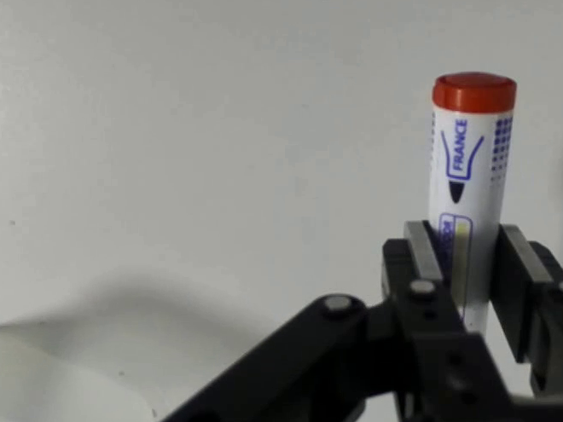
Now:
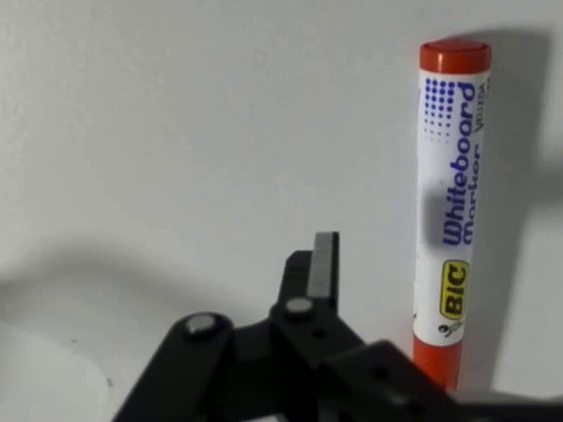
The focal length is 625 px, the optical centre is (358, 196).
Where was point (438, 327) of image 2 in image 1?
hidden
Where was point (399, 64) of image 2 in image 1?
[423, 112]
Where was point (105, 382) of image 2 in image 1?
[150, 411]
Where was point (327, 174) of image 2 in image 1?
[359, 211]
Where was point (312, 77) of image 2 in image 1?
[346, 125]
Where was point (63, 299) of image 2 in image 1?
[114, 334]
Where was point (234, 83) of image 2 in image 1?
[276, 132]
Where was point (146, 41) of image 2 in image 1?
[198, 98]
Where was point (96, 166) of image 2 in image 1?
[150, 210]
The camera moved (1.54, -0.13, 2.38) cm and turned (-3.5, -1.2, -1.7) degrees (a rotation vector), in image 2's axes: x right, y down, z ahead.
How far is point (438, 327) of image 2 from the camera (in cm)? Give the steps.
Match in image 1: hidden, so can't triangulate
Depth ≈ 21.1 cm
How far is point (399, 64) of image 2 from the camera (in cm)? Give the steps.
Match in image 1: (423, 112)
Lens distortion: small
Corrected for the turn = (423, 112) rotated by (3.5, 1.2, 1.7) degrees = (440, 75)
Parallax in x = 440 - 399 = 41 px
Pixels from centre = 440 - 358 = 82 px
Depth = (focal length · move right - pixels from centre · move ahead) / parallax = (625 · 1.54 - 82 · 2.38) / 41 = (962.5 - 195.16) / 41 = 767.34 / 41 = 18.7 cm
